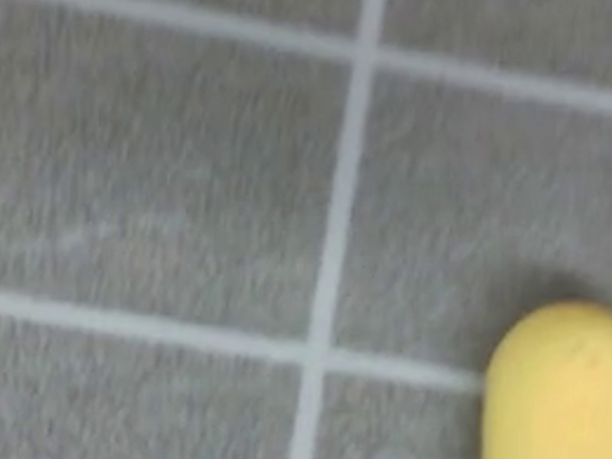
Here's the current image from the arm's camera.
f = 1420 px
The spot at pixel (307, 29) sits 0.190 meters from the camera.
The z-distance from the camera to the spot at pixel (573, 424) is 0.178 meters.
Measured in 3D, the distance from the spot at pixel (594, 311) to the spot at pixel (17, 373) is 0.074 meters.
Measured from the camera, the spot at pixel (594, 311) is 0.185 meters away.
Taking depth into account, the spot at pixel (307, 29) and the spot at pixel (443, 187) are 0.027 meters apart.
Along the camera's viewing axis, the spot at pixel (443, 187) is 0.192 meters out.
